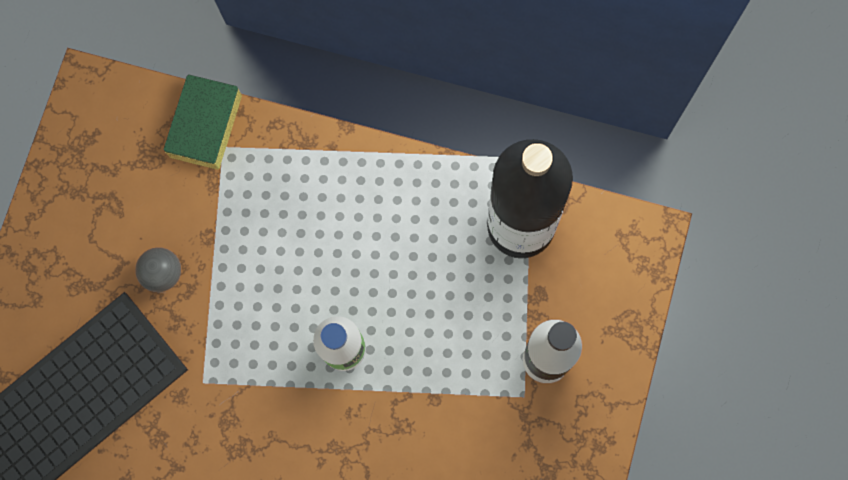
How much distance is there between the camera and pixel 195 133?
1.51 meters

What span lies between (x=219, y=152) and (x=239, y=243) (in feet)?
0.40

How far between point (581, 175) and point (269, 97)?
24.20 inches

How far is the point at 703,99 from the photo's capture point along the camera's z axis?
2.23 m

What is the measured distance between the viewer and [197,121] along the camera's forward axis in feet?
4.97

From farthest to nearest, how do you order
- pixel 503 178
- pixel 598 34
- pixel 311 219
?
pixel 598 34 > pixel 311 219 > pixel 503 178

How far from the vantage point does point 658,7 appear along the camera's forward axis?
1.69 meters

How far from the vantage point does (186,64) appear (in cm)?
227.2

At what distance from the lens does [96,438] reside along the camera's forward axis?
1453mm

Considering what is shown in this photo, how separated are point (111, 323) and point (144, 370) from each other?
74mm

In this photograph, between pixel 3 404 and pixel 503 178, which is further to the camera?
pixel 3 404

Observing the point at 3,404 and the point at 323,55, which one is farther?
the point at 323,55

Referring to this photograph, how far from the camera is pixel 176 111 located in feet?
4.98

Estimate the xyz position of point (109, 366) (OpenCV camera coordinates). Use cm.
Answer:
(-39.5, 15.9, 147.1)

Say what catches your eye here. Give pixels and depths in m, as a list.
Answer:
- keyboard [83,392]: 1.462 m
- bottle [528,197]: 1.249 m

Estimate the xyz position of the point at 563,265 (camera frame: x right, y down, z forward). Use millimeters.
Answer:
(178, 33, 1496)

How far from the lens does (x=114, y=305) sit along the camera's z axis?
1.49 m

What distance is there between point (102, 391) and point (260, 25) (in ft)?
3.22
